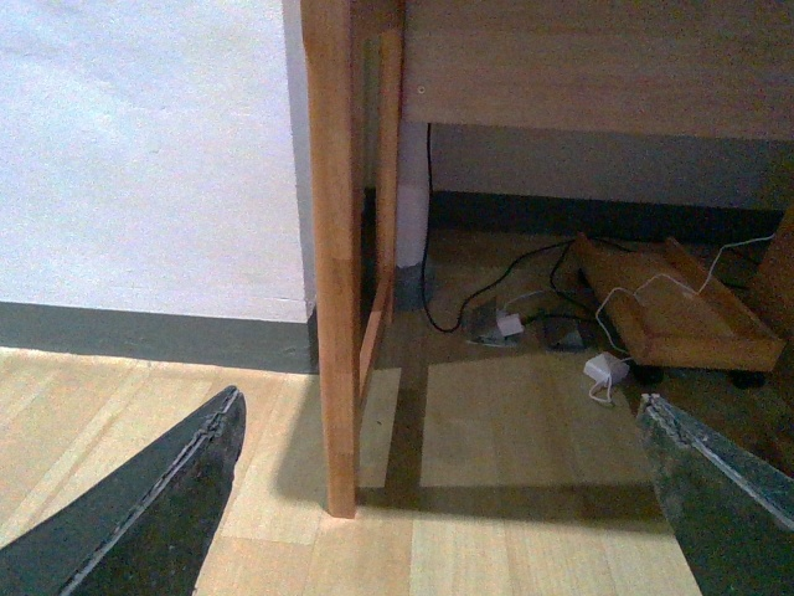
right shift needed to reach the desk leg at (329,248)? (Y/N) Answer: N.
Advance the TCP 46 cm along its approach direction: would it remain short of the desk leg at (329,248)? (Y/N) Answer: N.
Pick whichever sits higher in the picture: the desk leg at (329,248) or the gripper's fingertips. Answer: The desk leg at (329,248).
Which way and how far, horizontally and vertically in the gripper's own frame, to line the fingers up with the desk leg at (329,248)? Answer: Left 6.9 cm, down 11.1 cm.
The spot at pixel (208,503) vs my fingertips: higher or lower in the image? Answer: Lower.
